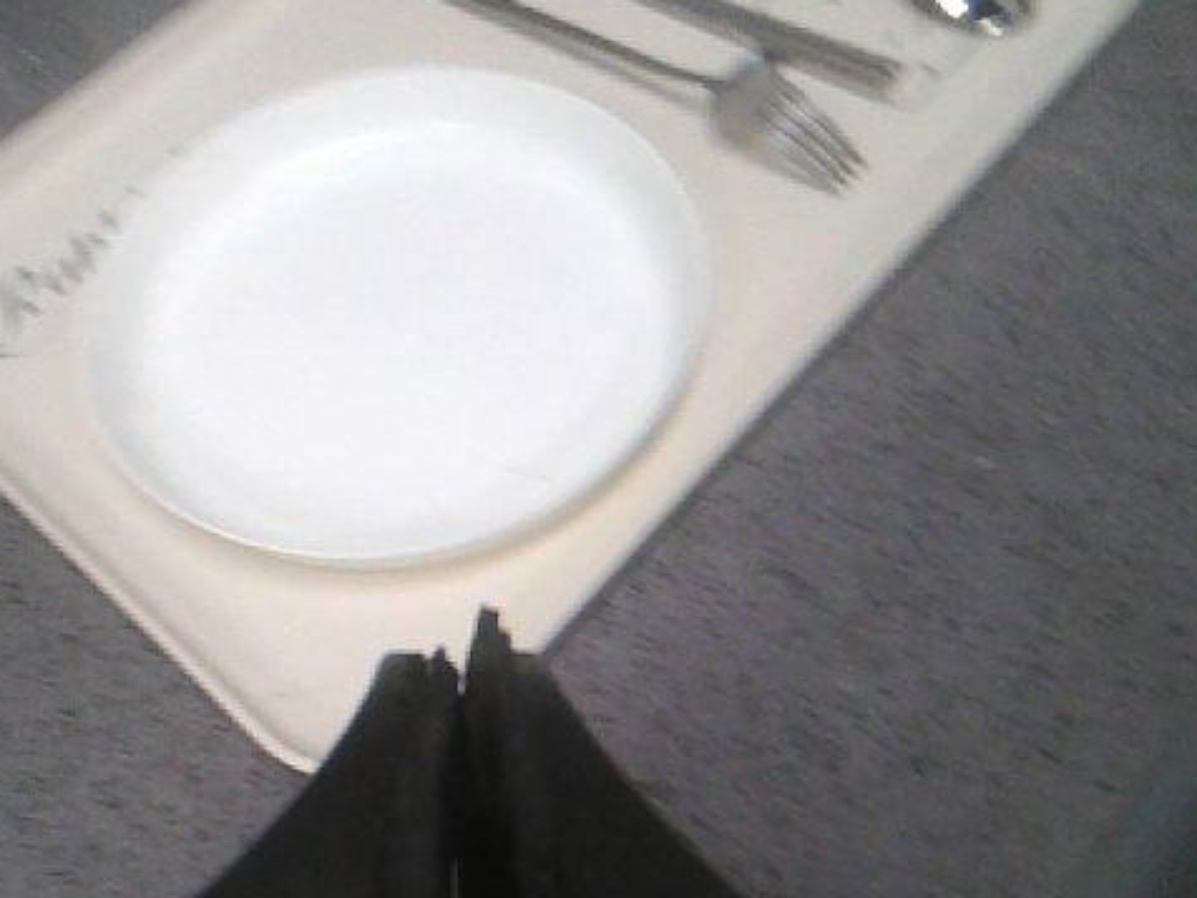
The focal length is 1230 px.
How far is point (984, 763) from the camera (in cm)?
27.3
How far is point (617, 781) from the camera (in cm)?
9.3
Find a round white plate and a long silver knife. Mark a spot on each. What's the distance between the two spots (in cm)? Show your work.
Round white plate: pixel (396, 313), depth ≈ 37.2 cm
Long silver knife: pixel (813, 51), depth ≈ 41.2 cm
Gap across the image ≈ 16.4 cm
Depth gap = 41.2 - 37.2 = 4.0 cm
Straight-line distance = sqrt(gap across the image^2 + depth gap^2) = sqrt(16.4^2 + 4.0^2) = 16.9 cm
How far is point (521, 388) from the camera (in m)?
0.347
